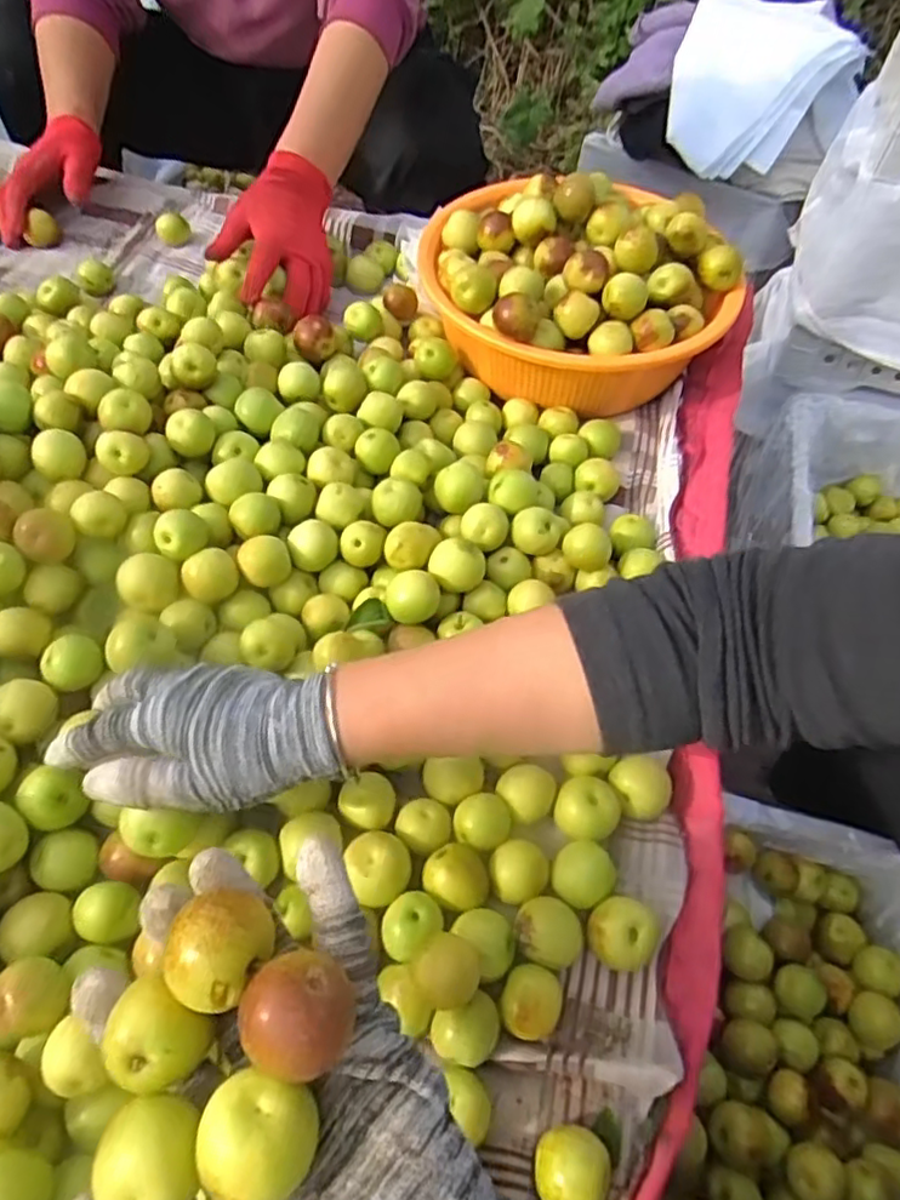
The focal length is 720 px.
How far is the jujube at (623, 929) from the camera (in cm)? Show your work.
Edge pixels: (622, 895), (622, 972)
Real size ≈ 3.9 cm
Apparent size = 972 - 895 = 77 px
Depth = focal length · real size / apparent size = 720 · 3.9 / 77 = 36.5 cm
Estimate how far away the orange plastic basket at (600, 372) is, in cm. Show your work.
Edge pixels: (428, 221), (707, 352)
Real size ≈ 25.6 cm
Apparent size = √((707 - 428)² + (352 - 221)²) = 308 px
Depth = focal length · real size / apparent size = 720 · 25.6 / 308 = 59.8 cm
